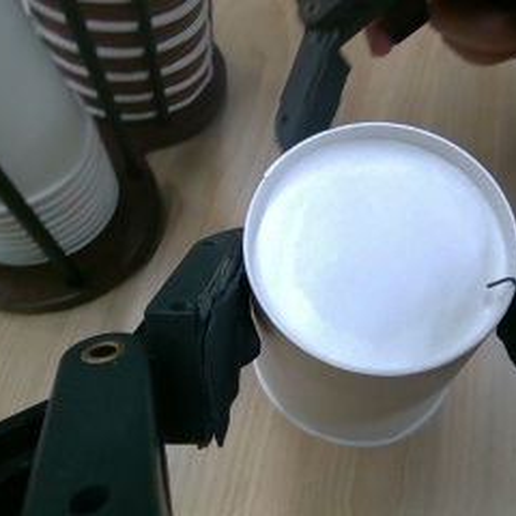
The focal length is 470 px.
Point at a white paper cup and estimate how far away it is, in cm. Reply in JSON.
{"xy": [381, 237], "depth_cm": 8.8}
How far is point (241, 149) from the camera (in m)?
0.277
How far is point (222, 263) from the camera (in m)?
0.085
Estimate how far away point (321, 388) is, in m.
0.089
